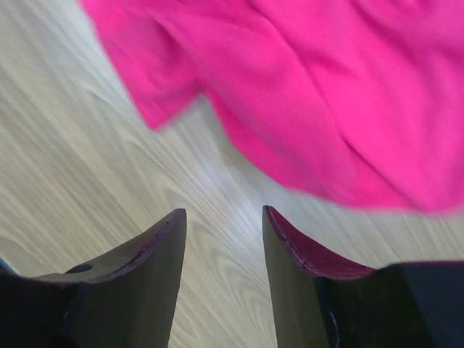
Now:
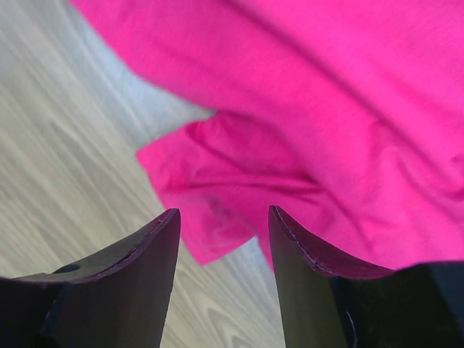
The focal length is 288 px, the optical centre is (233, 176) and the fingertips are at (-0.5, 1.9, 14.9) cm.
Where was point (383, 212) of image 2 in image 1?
[337, 50]
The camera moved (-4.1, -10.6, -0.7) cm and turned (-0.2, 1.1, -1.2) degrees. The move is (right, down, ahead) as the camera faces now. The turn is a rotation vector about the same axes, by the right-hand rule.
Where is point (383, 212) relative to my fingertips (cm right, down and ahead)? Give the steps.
Match in image 1: (337, 50)
Lens distortion: small
Without the rotation = (337, 50) rotated by (0.2, -1.1, 1.2) degrees = (334, 52)
Shift in y = 52 − 212 = -160 px
Pixels from centre = 52 − 176 = -124 px
Depth = (focal length × move down − pixels from centre × move ahead) / shift = (288 × (-10.6) − (-124) × (-0.7)) / (-160) = (-3052.8 − 86.8) / (-160) = -3139.6 / (-160) = 19.6 cm
Right of the camera = (x − centre x) × depth / focal length = (383 − 233) × 19.6 / 288 = 10.2 cm
Down from the camera = (y − centre y) × depth / focal length = (212 − 176) × 19.6 / 288 = 2.5 cm
From the fingertips = (right, down, depth) − fingertips = (10.2, 2.5, 19.6) − (-0.5, 1.9, 14.9) = (10.7, 0.6, 4.7) cm
Would closing now pinch that exact spot? no
